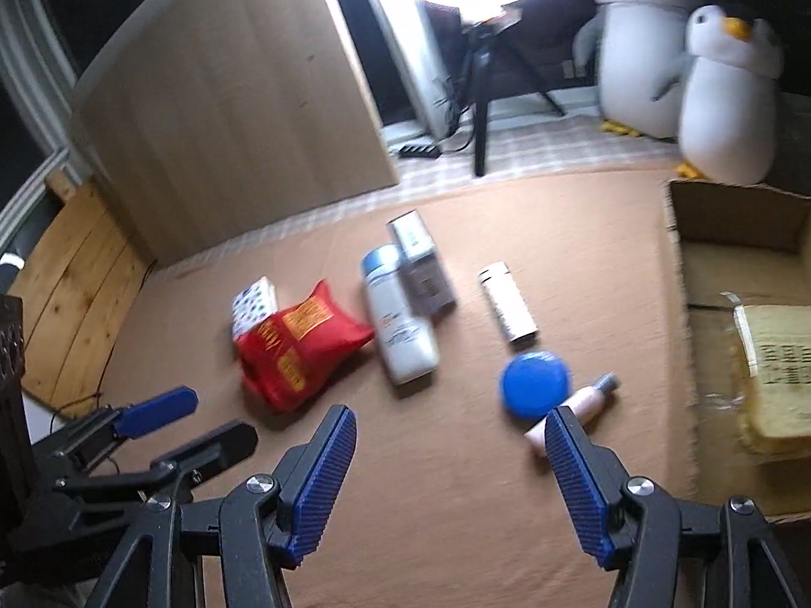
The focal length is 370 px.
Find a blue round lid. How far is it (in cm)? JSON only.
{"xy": [535, 383], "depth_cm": 25.4}
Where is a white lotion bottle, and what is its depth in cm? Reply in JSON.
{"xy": [405, 334], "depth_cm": 29.9}
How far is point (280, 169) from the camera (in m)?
0.457
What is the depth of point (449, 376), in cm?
29.5
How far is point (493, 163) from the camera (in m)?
0.448
